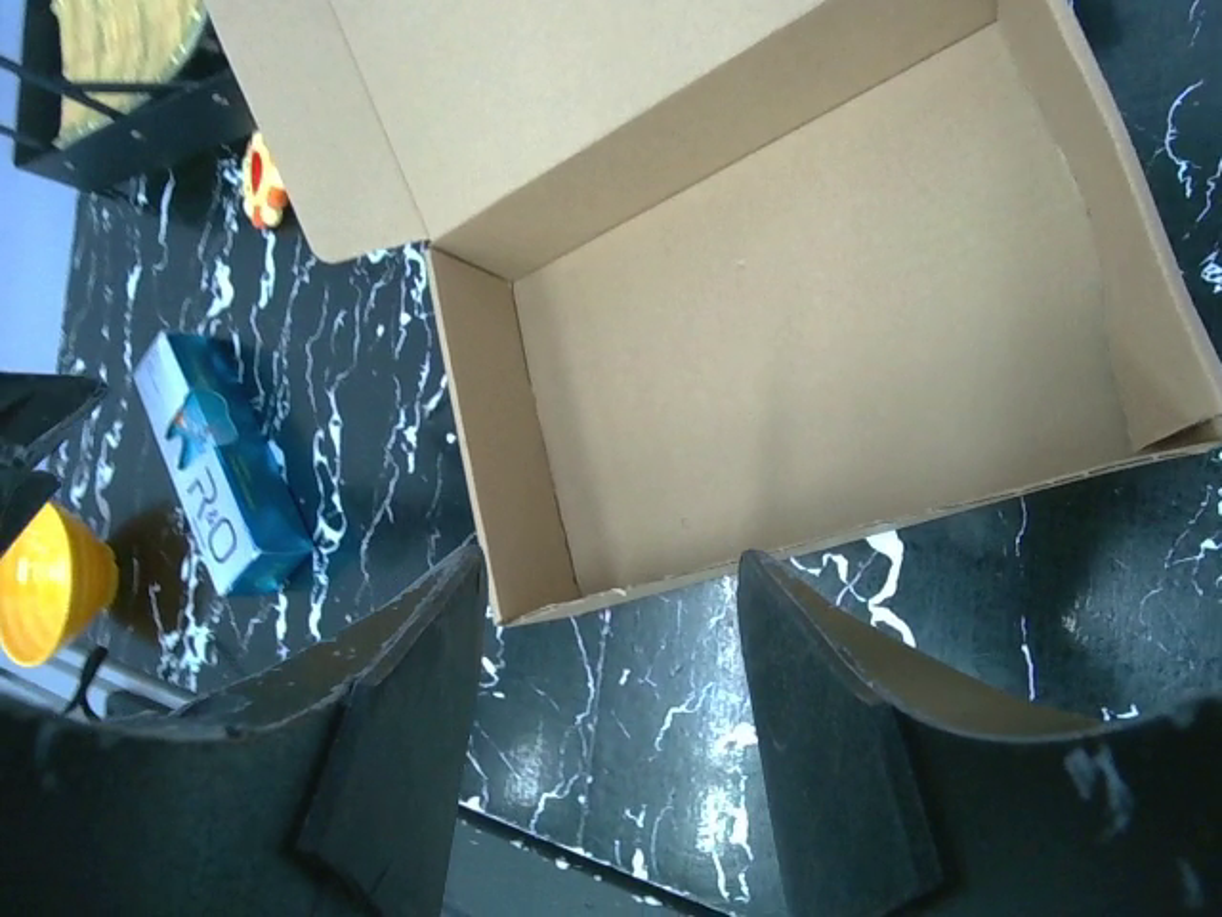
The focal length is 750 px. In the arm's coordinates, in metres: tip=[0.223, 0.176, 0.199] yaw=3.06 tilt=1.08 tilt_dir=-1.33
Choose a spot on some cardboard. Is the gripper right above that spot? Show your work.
Cardboard: pixel (804, 276)
Where the gripper would land: (850, 559)
Offset right in the picture ≈ -0.012 m
Offset up in the picture ≈ 0.121 m
Picture right, in the arm's axes = (cos(yaw), sin(yaw)) = (cos(3.06), sin(3.06)) = (-0.997, 0.082)
Picture up, in the arm's axes = (-sin(yaw), cos(yaw)) = (-0.082, -0.997)
Move = offset right × picture right + offset up × picture up = -0.012 × (-0.997, 0.082) + 0.121 × (-0.082, -0.997) = (0.002, -0.122) m
Target = tip + move = (0.223, 0.176) + (0.002, -0.122) = (0.225, 0.054) m
Length of the move = √(0.002² + (-0.122)²) = 0.122 m
Lined up (within 0.02 m)? 0.122 ≥ 0.02, so no
